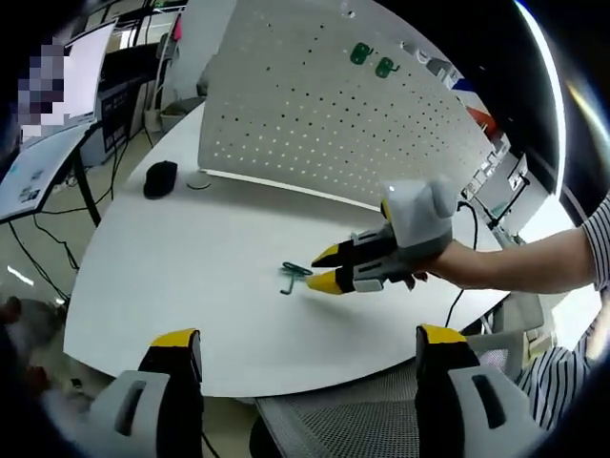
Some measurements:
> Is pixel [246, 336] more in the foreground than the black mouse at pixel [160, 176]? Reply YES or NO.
YES.
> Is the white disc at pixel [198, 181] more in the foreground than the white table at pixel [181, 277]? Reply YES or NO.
NO.
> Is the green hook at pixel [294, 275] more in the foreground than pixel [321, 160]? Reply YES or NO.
YES.
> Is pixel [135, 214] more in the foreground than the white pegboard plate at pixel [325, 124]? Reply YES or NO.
YES.
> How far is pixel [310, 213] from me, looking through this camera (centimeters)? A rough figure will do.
40 cm from the camera.
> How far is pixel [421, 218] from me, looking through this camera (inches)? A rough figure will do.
It's about 6 in away.
